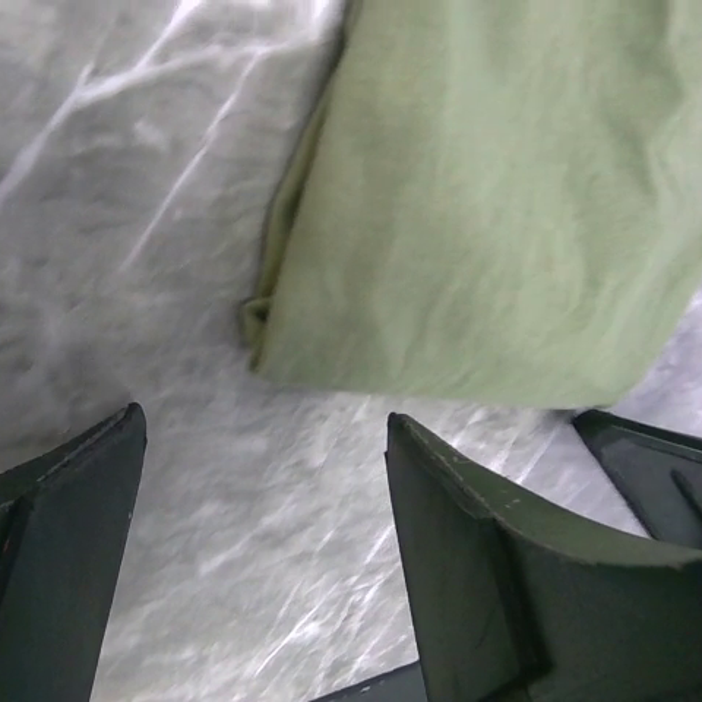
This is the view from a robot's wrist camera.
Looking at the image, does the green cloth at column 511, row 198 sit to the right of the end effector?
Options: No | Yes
Yes

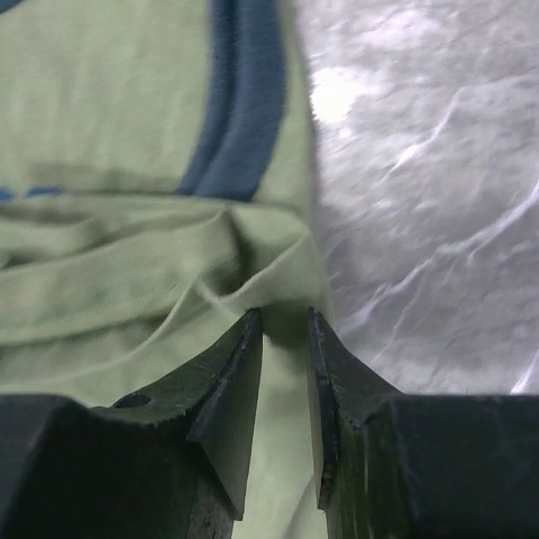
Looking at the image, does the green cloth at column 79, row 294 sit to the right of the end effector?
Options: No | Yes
No

